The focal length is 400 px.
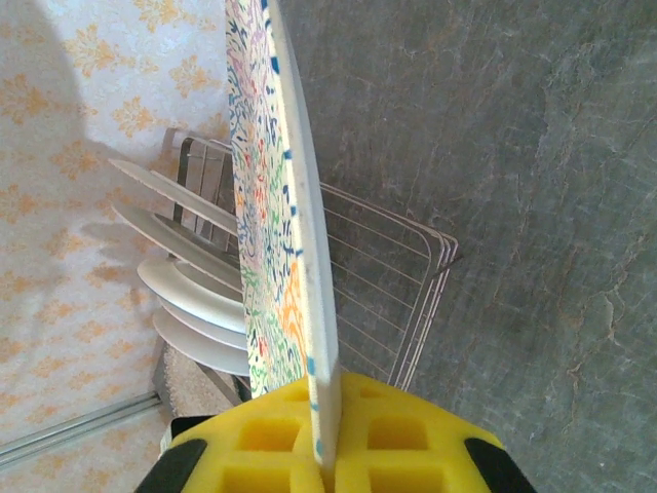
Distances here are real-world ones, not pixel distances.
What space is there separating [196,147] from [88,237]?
22.1 cm

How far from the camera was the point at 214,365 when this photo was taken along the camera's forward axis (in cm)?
46.7

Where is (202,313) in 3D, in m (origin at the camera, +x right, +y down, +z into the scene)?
(-0.137, 0.075, 0.423)

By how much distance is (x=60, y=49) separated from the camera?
442mm

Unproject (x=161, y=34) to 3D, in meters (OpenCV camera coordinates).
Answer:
(-0.213, -0.260, 0.496)

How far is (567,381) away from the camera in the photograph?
1.179ft

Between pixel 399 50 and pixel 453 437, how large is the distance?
0.45 metres

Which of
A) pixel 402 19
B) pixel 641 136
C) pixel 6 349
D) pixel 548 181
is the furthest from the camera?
pixel 6 349

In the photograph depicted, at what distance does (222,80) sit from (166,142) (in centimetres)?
12.2

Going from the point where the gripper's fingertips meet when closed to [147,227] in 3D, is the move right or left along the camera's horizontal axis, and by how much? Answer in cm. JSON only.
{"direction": "left", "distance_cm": 18.2}

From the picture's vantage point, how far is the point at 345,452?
0.06 m

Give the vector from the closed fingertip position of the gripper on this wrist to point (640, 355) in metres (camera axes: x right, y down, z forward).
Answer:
(0.249, 0.056, 0.229)

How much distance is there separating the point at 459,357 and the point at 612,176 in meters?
0.22

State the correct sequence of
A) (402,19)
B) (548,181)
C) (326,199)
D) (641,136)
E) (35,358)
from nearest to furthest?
1. (641,136)
2. (548,181)
3. (402,19)
4. (326,199)
5. (35,358)

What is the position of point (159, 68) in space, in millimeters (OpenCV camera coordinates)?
(-226, -228, 521)

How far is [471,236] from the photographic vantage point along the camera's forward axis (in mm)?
406

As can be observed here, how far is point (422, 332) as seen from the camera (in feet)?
1.48

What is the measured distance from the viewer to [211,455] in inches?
2.33

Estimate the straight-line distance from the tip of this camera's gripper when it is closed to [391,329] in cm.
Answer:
39.9

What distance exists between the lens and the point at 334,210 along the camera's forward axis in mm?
524

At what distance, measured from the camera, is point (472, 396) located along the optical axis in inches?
16.55

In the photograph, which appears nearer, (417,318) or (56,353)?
(417,318)

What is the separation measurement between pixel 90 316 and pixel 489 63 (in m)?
0.74

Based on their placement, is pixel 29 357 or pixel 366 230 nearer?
pixel 366 230

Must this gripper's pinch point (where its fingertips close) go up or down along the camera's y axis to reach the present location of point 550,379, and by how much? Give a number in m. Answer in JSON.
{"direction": "down", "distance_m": 0.091}

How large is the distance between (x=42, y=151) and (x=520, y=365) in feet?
1.97

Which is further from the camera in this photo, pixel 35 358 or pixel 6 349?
pixel 35 358
